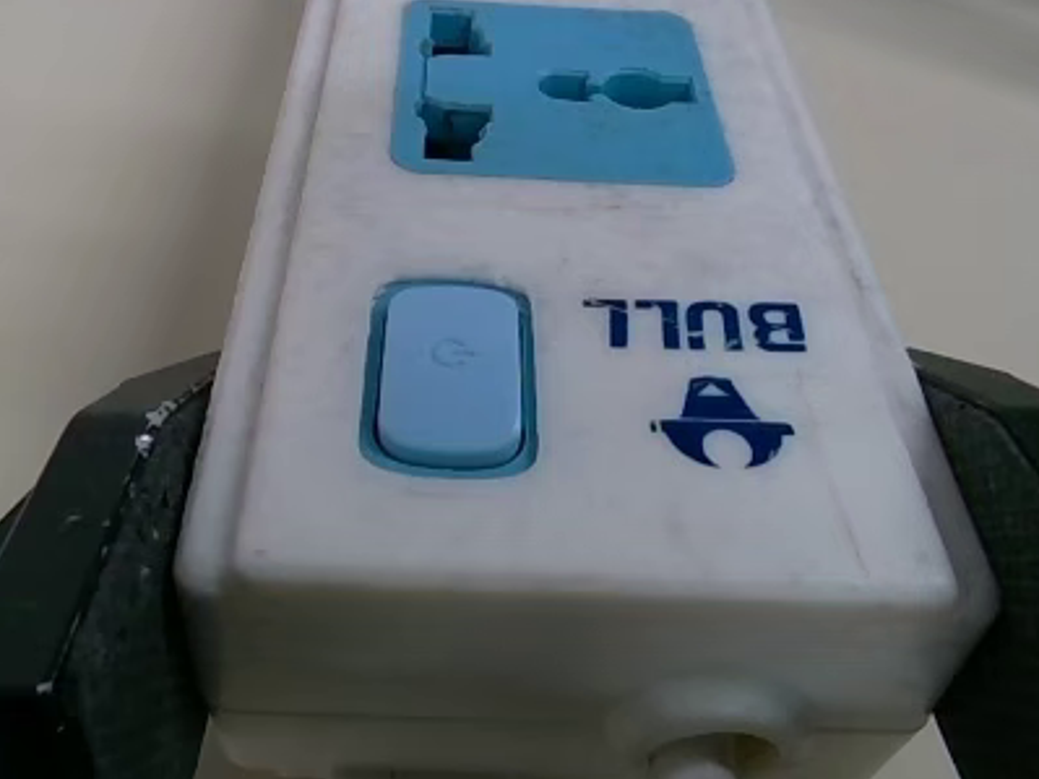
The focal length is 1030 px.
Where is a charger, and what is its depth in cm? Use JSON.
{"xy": [576, 493], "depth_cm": 7.2}
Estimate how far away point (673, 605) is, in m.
0.068
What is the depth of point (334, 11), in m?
0.124
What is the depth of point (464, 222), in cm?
9.0
